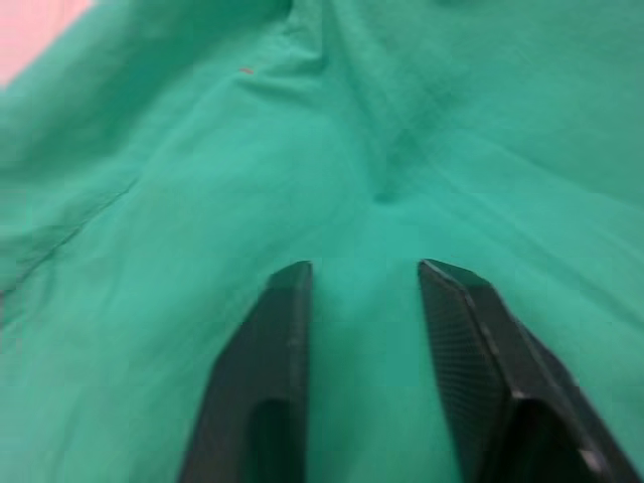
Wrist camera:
### Tell me the distance between the camera and the spot at (x=539, y=251).
Options: 97 mm | 197 mm | 399 mm | 48 mm
97 mm

### Can you tell how far the spot at (x=94, y=238) is from the camera?
Options: 103 mm | 181 mm
103 mm

### In terms of depth, which comes first from the camera: the spot at (x=318, y=142) or the spot at (x=624, y=341)?
Options: the spot at (x=318, y=142) | the spot at (x=624, y=341)
the spot at (x=624, y=341)

### Could you estimate how far the spot at (x=596, y=374) is from the camera?
Options: 11 mm | 21 mm | 81 mm | 42 mm
81 mm

### Determine the distance from the spot at (x=318, y=142) to the spot at (x=434, y=300).
Options: 107 mm | 55 mm
55 mm

### Give me the range from the camera to the spot at (x=78, y=279).
Options: 55 mm | 189 mm | 102 mm | 29 mm
102 mm

### how far away is the spot at (x=94, y=238) from the spot at (x=539, y=251)
Options: 465 mm | 937 mm | 231 mm | 115 mm
115 mm

### Can you tell how far the spot at (x=434, y=300) is from the camera?
Options: 88 mm | 145 mm
88 mm

